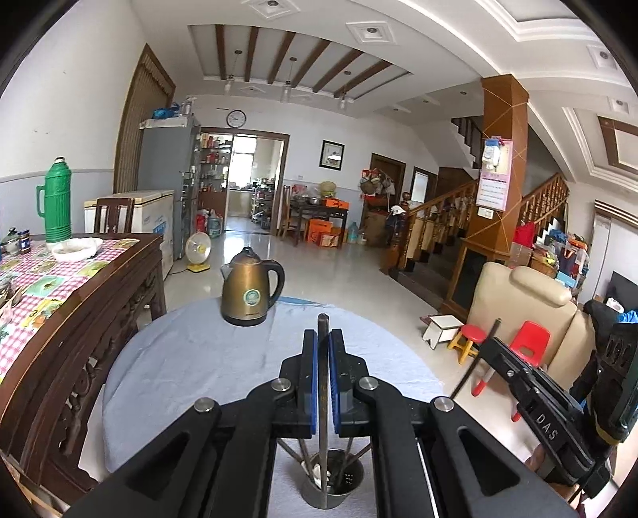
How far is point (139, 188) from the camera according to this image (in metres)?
2.213

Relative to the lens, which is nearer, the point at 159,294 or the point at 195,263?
the point at 159,294

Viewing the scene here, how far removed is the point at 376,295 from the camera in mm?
2732

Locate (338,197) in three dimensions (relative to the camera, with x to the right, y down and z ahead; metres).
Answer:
(0.399, -1.582, 4.864)

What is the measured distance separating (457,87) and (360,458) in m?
3.939

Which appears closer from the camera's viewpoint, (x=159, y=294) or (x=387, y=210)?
(x=159, y=294)

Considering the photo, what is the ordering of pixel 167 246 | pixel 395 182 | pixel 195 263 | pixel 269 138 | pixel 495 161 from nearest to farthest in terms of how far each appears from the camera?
1. pixel 495 161
2. pixel 167 246
3. pixel 195 263
4. pixel 269 138
5. pixel 395 182

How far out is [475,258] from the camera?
6.693 feet

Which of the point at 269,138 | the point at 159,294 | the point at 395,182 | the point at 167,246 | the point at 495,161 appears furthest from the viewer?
the point at 395,182

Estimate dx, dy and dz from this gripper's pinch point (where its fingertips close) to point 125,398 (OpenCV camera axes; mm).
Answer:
(-417, 235, 220)

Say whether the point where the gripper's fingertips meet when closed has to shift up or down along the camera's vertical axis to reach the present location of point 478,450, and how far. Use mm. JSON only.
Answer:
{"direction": "down", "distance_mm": 18}

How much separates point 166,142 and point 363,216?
4.101 meters

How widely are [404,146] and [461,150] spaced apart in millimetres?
1345

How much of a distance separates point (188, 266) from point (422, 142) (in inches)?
222.31

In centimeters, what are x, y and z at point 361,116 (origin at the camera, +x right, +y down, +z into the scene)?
(87.5, -323.1, 423.7)

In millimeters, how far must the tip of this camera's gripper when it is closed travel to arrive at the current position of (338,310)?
801

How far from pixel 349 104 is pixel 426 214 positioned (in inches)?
99.31

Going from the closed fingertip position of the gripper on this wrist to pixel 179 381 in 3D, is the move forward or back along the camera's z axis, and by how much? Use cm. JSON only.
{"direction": "forward", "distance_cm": 32.4}

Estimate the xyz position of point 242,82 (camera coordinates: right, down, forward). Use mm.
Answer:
(-1238, -3093, 2903)

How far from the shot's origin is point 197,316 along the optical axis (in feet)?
2.376

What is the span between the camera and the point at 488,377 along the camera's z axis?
1.216 m

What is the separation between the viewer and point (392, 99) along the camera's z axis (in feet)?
10.144

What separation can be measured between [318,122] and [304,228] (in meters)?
2.198

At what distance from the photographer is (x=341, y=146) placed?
4.543 meters

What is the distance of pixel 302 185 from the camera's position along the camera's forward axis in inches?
180.26

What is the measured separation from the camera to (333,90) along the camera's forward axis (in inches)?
128.44

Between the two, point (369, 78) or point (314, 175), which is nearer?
point (369, 78)
